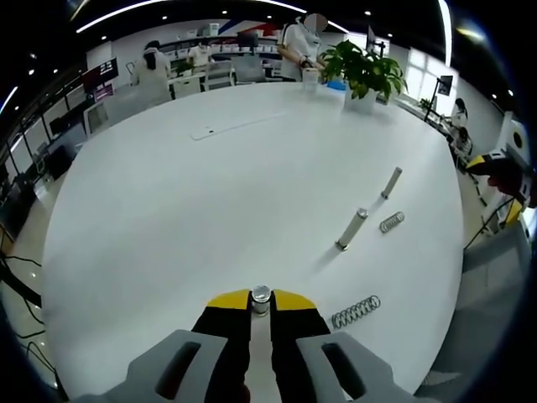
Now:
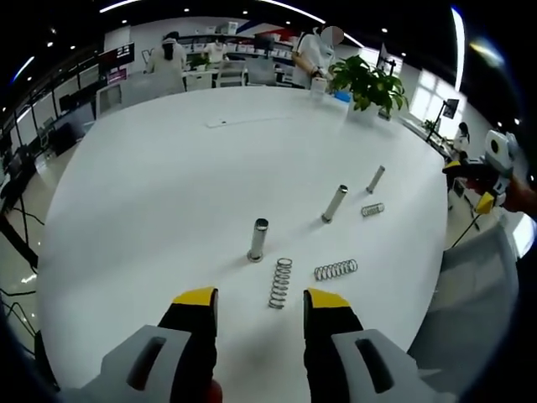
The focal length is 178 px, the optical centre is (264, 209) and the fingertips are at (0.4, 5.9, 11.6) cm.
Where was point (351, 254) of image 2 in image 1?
[373, 287]
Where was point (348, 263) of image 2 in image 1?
[369, 301]
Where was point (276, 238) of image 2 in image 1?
[290, 276]
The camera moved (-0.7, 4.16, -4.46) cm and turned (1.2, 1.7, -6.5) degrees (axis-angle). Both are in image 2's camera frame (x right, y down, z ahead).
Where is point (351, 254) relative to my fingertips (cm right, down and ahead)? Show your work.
In image 1: (373, 287)
Lens distortion: too large to triangulate
Depth ≈ 20.1 cm
Right of the camera ≈ 11.0 cm
Down from the camera ≈ 5.7 cm
From the fingertips = (right, down, depth) − fingertips = (11.0, 5.7, 20.1) − (0.4, 5.9, 11.6) = (10.6, -0.2, 8.5) cm
Between the fingers? no
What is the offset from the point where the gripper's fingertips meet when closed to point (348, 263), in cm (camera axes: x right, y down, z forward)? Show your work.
In image 1: (369, 301)
Lens distortion: too large to triangulate
Depth ≈ 19.0 cm
Right of the camera ≈ 10.2 cm
Down from the camera ≈ 6.5 cm
From the fingertips = (right, down, depth) − fingertips = (10.2, 6.5, 19.0) − (0.4, 5.9, 11.6) = (9.8, 0.6, 7.4) cm
Between the fingers? no
